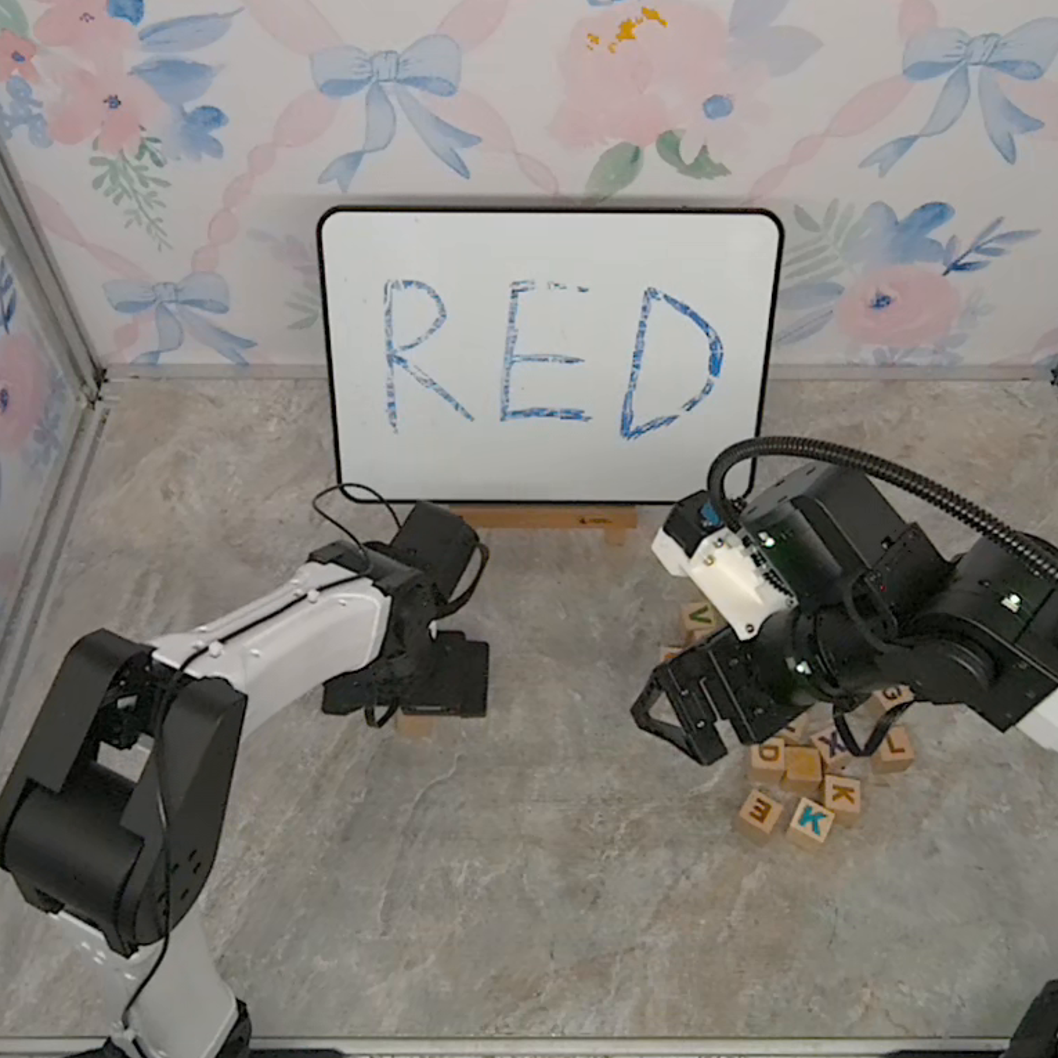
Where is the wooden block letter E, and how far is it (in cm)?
(761, 812), 87.5 cm
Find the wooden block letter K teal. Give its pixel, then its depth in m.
(808, 824), 0.869 m
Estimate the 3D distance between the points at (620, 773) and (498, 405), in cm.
36.1
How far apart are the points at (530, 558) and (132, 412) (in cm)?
51.0
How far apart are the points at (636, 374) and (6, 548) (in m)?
0.703
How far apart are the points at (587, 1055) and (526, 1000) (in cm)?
6.0
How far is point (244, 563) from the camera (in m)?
1.068
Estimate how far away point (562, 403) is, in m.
1.002
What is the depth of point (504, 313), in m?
0.960
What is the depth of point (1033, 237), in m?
1.127
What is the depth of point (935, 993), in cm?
81.1
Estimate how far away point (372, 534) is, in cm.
108.9
